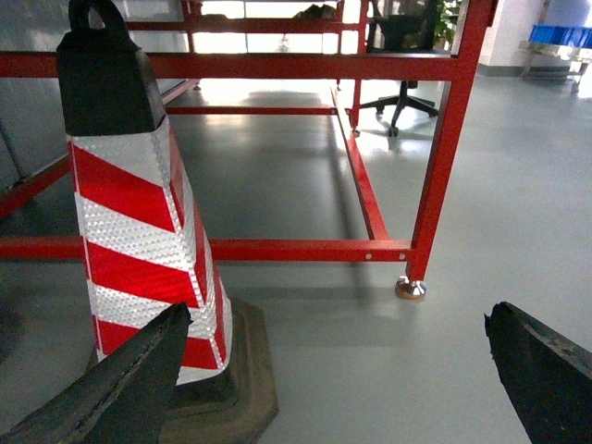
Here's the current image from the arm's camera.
<question>Depth ordering question: the spot at (501, 379) in front of the spot at (261, 390) relative to the camera? Yes or no?</question>
<answer>yes</answer>
<question>Depth order question: does the spot at (228, 365) come after the spot at (130, 80) going away from the camera? Yes or no?</question>
<answer>yes</answer>
<question>What's the distance from my viewpoint to the spot at (158, 188)?</question>
<answer>roughly 47.4 centimeters</answer>
<question>Now determine: the spot at (338, 166) or the spot at (92, 43), which is farther from the camera?</question>
<answer>the spot at (338, 166)</answer>
